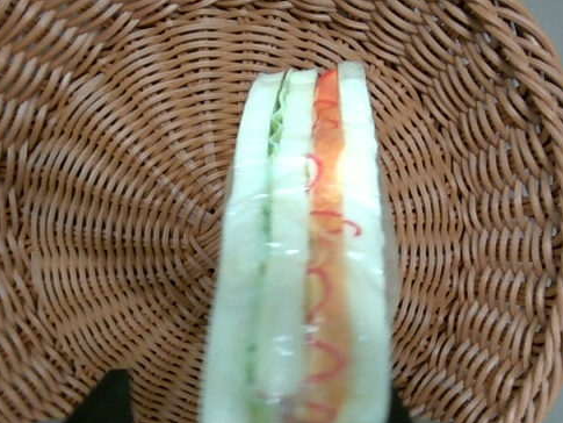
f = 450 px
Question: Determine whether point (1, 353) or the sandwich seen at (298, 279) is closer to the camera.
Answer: the sandwich seen at (298, 279)

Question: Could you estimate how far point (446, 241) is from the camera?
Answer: 218 mm

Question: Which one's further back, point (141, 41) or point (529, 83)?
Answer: point (141, 41)

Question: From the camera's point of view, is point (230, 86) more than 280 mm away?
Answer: nope

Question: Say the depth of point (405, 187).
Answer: 215 mm

